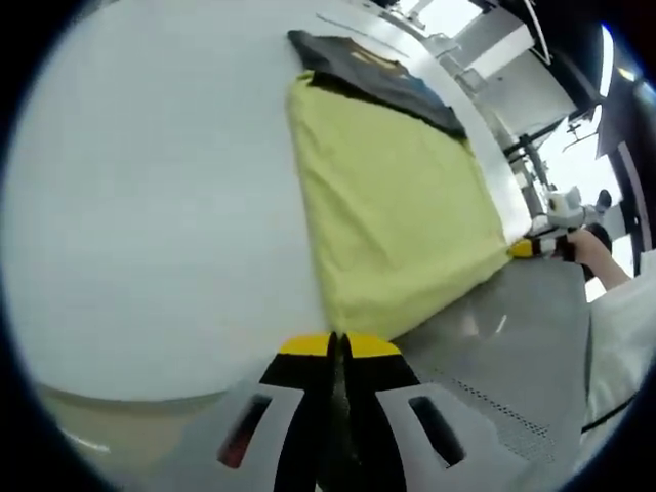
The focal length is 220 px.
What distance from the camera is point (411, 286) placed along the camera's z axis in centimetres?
15.9

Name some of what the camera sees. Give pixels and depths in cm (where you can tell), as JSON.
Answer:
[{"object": "yellow-green rectangular cloth garment", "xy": [395, 210], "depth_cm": 17.5}, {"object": "white tabletop", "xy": [154, 205], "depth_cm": 9.0}, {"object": "grey sheet", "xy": [502, 359]}]

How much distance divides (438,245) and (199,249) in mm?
194

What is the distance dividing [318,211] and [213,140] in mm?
88

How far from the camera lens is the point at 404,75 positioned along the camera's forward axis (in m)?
0.320

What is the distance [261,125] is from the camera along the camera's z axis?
0.139 m

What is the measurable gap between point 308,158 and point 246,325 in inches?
4.54

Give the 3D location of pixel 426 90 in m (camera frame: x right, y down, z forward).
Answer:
(0.182, -0.304, 0.336)

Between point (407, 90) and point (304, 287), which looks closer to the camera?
point (304, 287)

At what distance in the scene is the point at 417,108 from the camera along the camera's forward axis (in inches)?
10.49

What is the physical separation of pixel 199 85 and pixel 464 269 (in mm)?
314

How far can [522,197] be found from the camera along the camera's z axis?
0.568m

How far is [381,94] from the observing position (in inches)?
8.88

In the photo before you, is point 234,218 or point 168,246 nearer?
point 168,246

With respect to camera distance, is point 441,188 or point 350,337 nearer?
point 350,337

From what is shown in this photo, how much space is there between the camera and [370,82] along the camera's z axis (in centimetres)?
22.7

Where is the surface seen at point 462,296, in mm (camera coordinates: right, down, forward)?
(145, 65, 216)

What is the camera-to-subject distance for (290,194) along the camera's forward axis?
13.4cm
